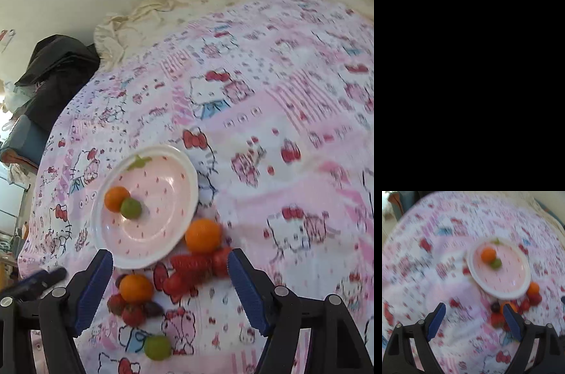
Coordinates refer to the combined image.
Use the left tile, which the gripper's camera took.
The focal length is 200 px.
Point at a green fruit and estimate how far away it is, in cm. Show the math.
Location: (131, 207)
Endpoints: (121, 203), (141, 213)
Span in the image = sqrt((141 - 121)**2 + (213 - 203)**2) = 22 px
True span ~ 3.4 cm
Distance from the camera = focal length * true span / span in the image = 200 * 3.4 / 22 = 30.9 cm
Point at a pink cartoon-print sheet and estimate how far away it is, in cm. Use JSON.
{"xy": [307, 131], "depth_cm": 19.1}
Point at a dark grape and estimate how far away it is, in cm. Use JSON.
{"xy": [154, 308], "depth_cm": 21.3}
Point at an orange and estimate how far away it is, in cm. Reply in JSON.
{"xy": [116, 198], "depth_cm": 30.5}
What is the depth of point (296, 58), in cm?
22.9
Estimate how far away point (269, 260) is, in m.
0.174
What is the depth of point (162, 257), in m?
0.231
